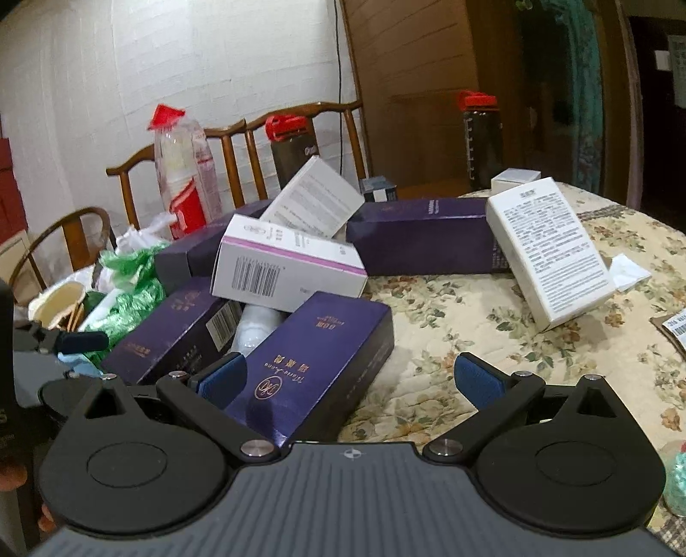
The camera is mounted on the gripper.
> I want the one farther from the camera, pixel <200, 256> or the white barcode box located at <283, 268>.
pixel <200, 256>
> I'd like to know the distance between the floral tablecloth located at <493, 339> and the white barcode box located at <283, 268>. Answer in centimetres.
approximately 15.3 cm
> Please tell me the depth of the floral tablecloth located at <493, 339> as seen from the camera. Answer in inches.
approximately 8.0 in
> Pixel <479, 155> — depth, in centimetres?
approximately 47.6 cm
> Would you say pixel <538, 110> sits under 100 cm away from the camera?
yep
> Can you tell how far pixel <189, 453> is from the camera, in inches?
approximately 1.8 in
